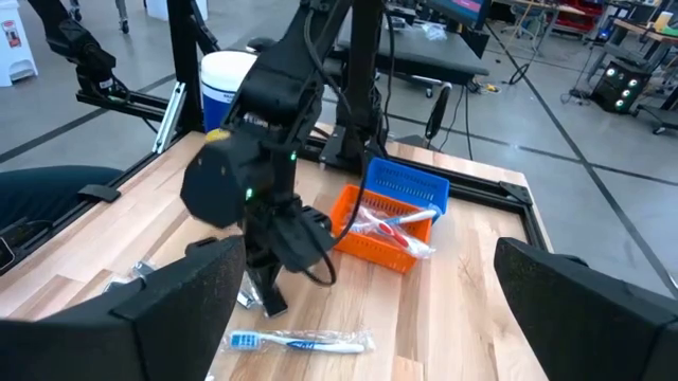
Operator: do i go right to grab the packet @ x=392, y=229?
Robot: yep
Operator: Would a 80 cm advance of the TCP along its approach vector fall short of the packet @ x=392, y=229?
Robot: nope
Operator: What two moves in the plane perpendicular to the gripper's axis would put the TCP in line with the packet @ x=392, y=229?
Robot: 6.9 cm to the right, then 17.9 cm down
